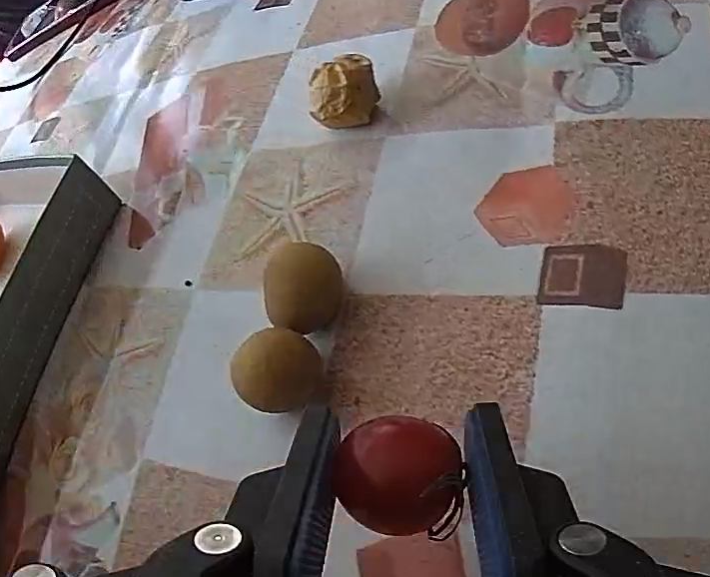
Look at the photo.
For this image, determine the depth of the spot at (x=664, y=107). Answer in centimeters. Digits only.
18.3
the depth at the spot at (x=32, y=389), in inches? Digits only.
9.4
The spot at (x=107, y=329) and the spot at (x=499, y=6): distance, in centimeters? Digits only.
21.4
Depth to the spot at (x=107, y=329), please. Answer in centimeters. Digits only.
23.8
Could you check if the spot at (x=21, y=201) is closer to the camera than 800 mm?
yes
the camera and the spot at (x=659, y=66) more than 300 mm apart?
no
